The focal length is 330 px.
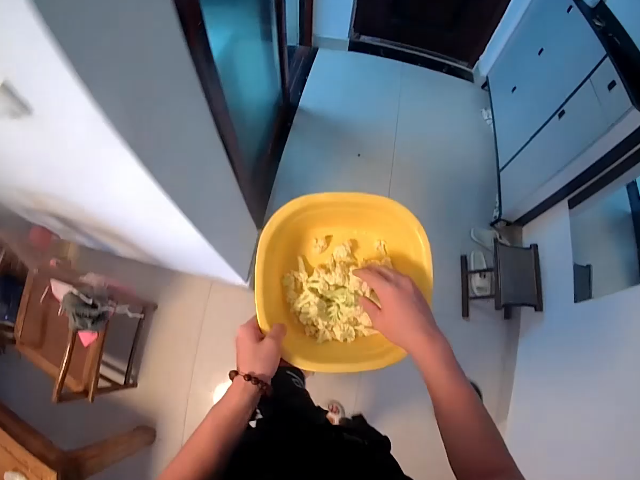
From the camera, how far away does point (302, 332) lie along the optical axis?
55.2cm

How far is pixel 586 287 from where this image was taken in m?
1.185

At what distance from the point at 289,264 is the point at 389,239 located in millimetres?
185

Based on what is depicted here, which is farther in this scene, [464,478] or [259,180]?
[259,180]

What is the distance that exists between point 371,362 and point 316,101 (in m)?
1.778

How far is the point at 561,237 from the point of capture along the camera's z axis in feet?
3.895

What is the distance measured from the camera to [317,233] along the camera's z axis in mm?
594

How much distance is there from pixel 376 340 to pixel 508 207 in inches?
54.53

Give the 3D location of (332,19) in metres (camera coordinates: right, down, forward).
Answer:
(0.067, -1.458, 1.821)

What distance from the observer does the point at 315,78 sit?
196.8 centimetres

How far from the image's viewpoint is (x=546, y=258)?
125.0cm

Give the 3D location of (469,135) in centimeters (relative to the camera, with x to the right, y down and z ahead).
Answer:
(91.7, -65.5, 181.8)

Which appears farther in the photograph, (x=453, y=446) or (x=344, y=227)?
(x=344, y=227)

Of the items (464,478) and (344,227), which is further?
(344,227)

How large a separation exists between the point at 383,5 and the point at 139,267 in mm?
2341

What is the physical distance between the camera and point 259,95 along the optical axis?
4.657 ft

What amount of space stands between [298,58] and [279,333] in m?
2.007

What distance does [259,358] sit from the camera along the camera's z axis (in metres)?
0.420

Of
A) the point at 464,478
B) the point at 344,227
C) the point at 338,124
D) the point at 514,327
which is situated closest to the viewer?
the point at 464,478

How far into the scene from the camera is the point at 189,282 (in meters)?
1.621

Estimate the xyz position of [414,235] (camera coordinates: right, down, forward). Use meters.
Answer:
(0.152, -0.008, 0.514)

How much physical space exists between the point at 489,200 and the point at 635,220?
141.3cm

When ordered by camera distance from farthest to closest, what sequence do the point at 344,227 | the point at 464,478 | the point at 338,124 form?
the point at 338,124
the point at 344,227
the point at 464,478
